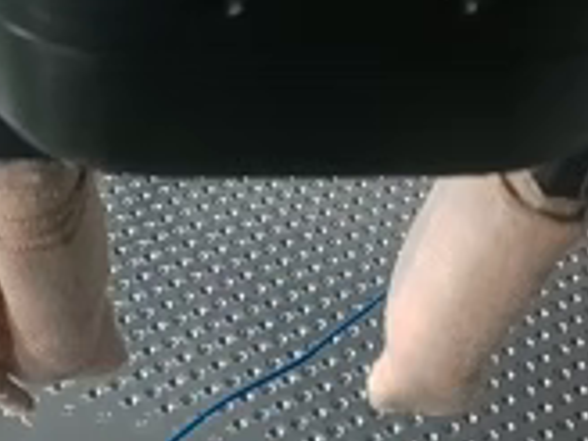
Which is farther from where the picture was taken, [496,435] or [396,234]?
[396,234]

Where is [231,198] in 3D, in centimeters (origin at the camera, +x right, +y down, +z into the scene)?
(-4.2, -1.4, 72.7)

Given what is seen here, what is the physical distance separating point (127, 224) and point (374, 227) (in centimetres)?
16.2

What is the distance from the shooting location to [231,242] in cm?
69.0

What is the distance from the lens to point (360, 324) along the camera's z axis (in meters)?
0.645

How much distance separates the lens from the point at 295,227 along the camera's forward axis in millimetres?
712

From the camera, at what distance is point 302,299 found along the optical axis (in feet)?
2.155

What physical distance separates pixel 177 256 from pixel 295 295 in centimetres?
7.8

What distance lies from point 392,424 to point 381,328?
7.7 centimetres

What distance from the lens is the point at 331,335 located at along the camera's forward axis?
0.629 m

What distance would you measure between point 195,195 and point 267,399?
186 mm

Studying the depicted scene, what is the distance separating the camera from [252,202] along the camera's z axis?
2.387 feet

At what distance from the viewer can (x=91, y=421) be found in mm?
555

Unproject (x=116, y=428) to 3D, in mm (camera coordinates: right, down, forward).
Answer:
(-92, 108, 555)

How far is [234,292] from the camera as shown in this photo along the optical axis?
0.653 m

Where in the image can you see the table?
(582, 263)
